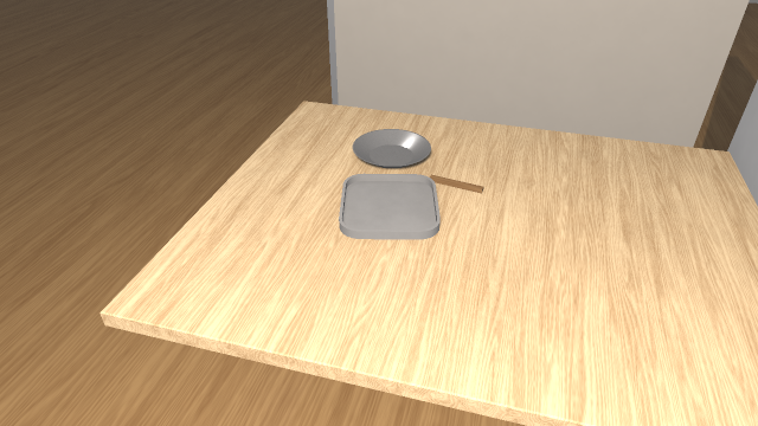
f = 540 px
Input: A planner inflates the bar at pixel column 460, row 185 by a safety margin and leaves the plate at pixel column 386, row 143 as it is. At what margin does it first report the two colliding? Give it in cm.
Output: 4cm.
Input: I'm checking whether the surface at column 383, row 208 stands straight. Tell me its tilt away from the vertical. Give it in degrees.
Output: 90°.
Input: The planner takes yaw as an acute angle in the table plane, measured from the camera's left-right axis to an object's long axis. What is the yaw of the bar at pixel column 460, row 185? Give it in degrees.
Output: 24°.
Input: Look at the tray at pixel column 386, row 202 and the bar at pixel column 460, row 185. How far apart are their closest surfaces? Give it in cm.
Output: 1cm.
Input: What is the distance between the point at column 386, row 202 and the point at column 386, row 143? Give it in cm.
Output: 23cm.
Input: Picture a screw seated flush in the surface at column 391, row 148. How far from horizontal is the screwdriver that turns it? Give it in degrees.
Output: 87°.
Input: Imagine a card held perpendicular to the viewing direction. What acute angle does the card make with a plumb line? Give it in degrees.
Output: 35°.
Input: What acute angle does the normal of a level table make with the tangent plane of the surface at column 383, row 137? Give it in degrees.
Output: 58°.
